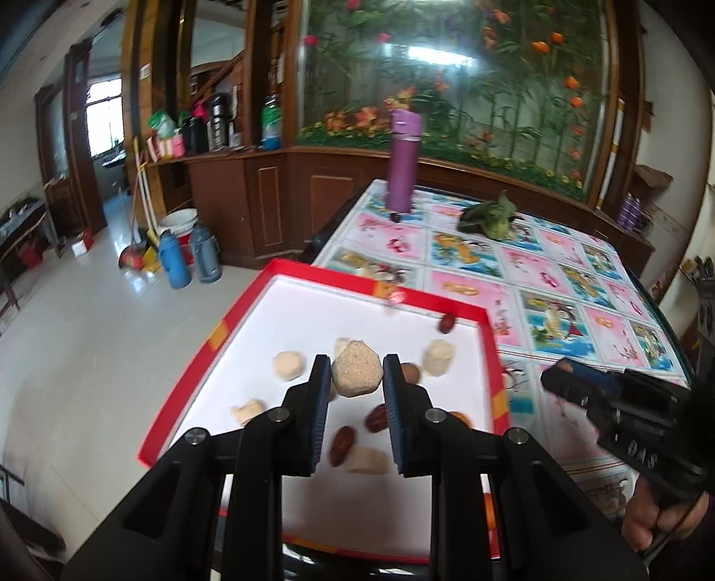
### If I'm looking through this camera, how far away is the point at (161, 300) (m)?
1.36

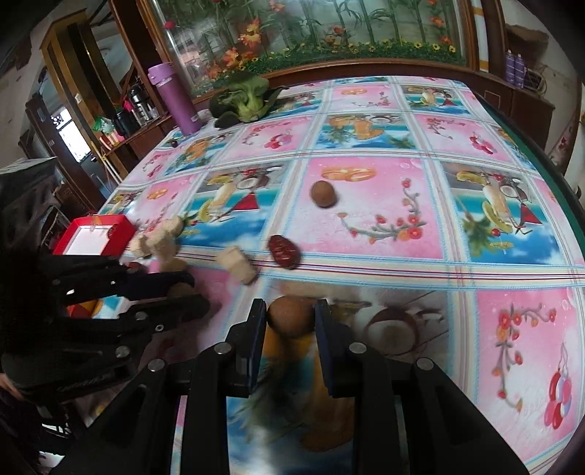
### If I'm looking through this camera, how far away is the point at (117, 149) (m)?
1.48

